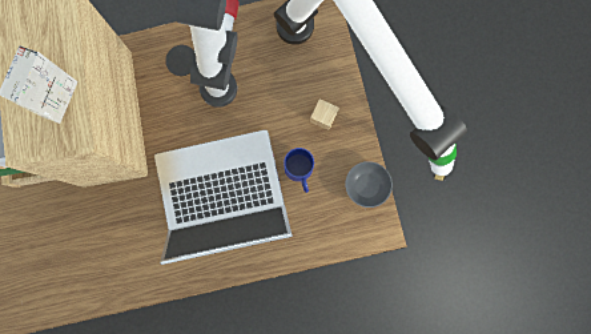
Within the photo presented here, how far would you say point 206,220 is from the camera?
5.224 feet

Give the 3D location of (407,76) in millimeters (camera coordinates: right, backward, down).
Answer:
(221, -1225, -179)

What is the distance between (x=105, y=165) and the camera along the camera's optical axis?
133.6cm

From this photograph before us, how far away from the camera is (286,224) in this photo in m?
1.476

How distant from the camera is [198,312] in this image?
2.356 m

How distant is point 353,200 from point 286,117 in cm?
28.3

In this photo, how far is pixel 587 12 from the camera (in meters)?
2.521

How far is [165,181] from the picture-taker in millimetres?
1603

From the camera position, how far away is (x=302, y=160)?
1623 mm

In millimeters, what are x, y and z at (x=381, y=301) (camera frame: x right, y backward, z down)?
(324, -2373, 513)

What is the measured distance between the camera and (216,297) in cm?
236.3

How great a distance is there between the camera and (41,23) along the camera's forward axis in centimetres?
118.2

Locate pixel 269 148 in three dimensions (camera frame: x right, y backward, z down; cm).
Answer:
(-7.0, -161.8, -4.9)

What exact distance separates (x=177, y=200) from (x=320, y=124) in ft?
1.403

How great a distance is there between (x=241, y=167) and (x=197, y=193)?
0.137 metres
